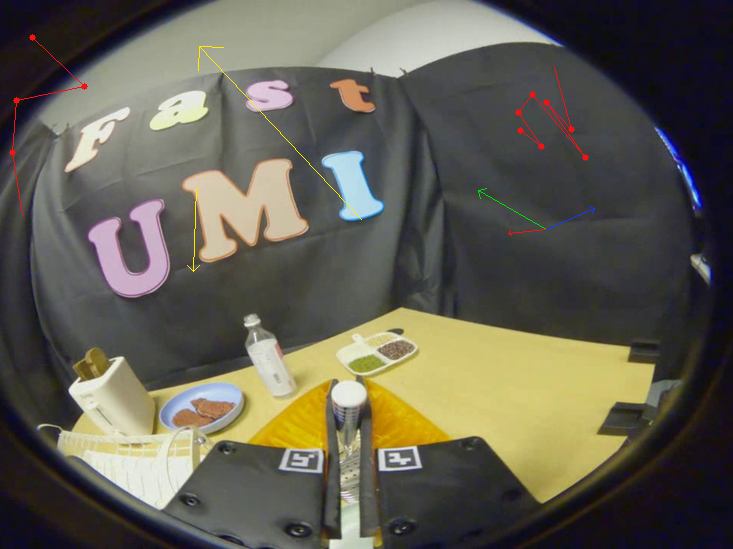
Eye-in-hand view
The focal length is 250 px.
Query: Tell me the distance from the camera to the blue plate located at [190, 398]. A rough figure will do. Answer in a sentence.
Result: It's 41cm away.
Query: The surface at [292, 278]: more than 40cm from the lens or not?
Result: yes
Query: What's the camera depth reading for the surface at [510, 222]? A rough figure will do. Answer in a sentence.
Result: I'd estimate 83cm.
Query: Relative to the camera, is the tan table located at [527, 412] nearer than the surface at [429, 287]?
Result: yes
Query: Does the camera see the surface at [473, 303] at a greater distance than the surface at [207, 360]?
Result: yes
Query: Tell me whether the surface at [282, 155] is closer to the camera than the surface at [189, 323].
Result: no
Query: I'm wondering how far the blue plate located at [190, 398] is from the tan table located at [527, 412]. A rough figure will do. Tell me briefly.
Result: Straight line: 69cm.
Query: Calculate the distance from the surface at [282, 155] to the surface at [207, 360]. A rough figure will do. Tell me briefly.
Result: 88cm
